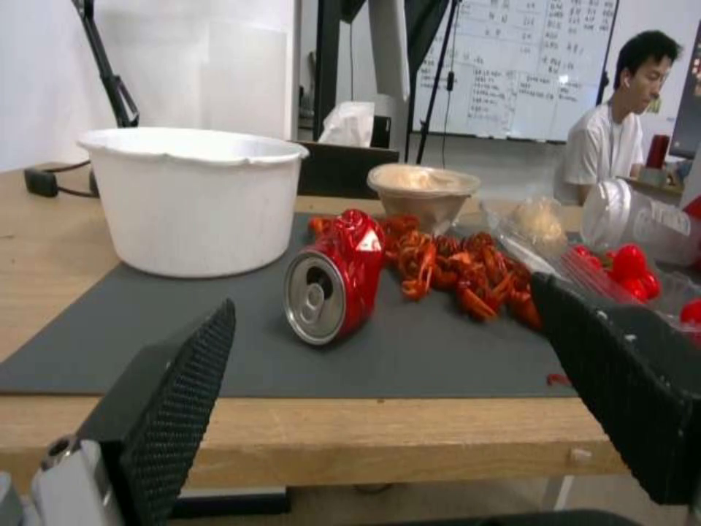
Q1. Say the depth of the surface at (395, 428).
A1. About 0.209 m from the camera.

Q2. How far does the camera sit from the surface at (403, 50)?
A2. Close to 1.239 m.

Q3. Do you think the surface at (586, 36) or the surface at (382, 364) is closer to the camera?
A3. It looks like the surface at (382, 364) is nearer.

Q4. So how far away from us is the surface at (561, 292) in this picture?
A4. Its depth is about 0.101 m.

